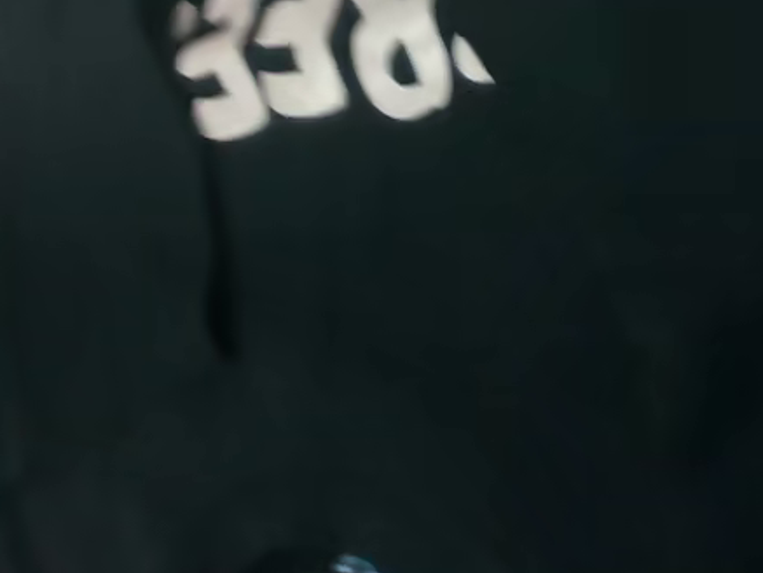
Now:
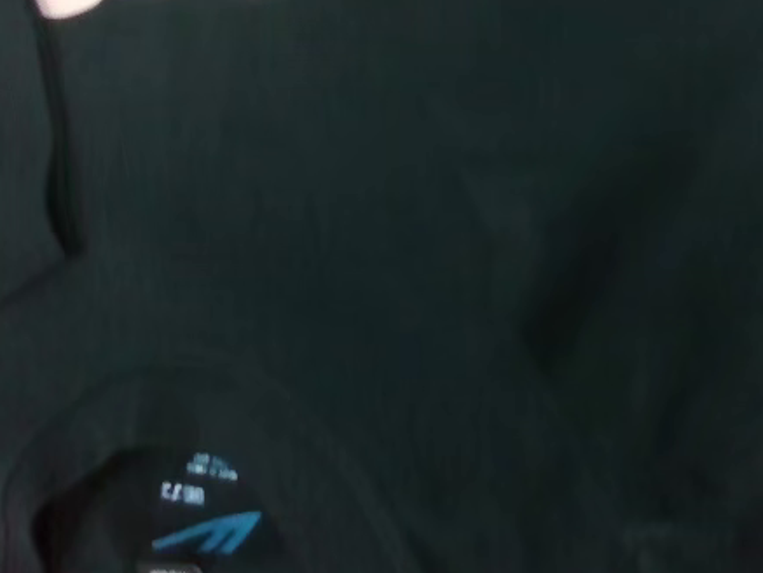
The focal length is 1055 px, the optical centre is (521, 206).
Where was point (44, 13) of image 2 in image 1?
[205, 134]
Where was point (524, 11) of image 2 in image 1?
[666, 141]
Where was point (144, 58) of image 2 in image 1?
[299, 178]
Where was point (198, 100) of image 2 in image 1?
[350, 218]
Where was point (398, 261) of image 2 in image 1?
[544, 374]
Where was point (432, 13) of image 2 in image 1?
[576, 141]
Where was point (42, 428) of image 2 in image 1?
[196, 525]
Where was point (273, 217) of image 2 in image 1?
[421, 329]
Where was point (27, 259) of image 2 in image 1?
[185, 363]
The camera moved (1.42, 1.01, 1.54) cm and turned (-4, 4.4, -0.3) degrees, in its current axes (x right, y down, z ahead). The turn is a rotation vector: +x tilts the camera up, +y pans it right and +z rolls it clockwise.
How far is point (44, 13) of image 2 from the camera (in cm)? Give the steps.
Same point in image 1: (205, 134)
Lens distortion: small
Without the rotation = (205, 134) rotated by (4, -4.4, 0.3) degrees = (112, 55)
Shift in x = 112 − 44 = 68 px
Pixels from centre = 112 − 521 = -409 px
Depth = (focal length × move right − pixels from centre × move ahead) / shift = (1055 × 1.42 − (-409) × 1.54) / 68 = (1498.1 − (-629.86)) / 68 = 2127.96 / 68 = 31.3 cm
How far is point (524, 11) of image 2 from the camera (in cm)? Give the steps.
Same point in image 1: (666, 141)
Lens distortion: small
Without the rotation = (666, 141) rotated by (4, -4.4, 0.3) degrees = (585, 68)
Shift in x = 585 − 524 = 61 px
Pixels from centre = 585 − 521 = 64 px
Depth = (focal length × move right − pixels from centre × move ahead) / shift = (1055 × 1.42 − 64 × 1.54) / 61 = (1498.1 − 98.56) / 61 = 1399.54 / 61 = 22.9 cm
